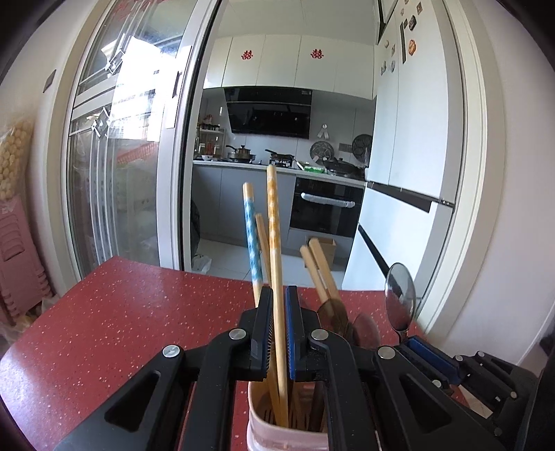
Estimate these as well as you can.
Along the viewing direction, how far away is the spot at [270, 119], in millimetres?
1995 mm

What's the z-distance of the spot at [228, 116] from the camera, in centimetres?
209.3 cm

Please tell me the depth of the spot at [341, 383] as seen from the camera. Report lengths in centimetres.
5.3 cm

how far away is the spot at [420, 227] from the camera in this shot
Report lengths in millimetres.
498 mm

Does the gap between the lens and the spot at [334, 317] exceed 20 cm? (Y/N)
N

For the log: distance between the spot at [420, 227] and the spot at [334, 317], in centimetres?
50.1 cm

